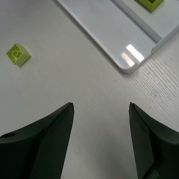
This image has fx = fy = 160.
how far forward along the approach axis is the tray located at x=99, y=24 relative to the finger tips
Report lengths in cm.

The tray located at x=99, y=24: 21.0 cm.

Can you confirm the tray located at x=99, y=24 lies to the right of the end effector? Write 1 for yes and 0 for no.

0

